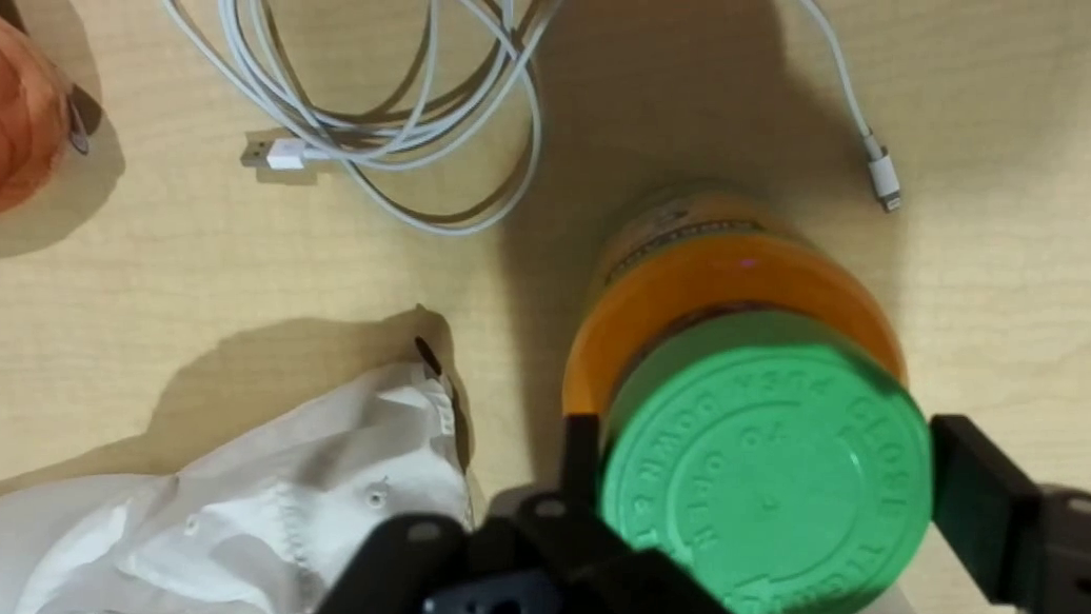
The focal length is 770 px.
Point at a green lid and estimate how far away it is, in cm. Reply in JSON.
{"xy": [770, 456], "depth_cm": 15.3}
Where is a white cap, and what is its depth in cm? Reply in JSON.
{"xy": [138, 588], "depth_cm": 32.4}
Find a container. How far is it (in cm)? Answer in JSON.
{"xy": [736, 372], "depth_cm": 14.9}
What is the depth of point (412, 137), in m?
0.307
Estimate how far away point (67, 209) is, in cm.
32.6
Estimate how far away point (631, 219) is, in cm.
32.0
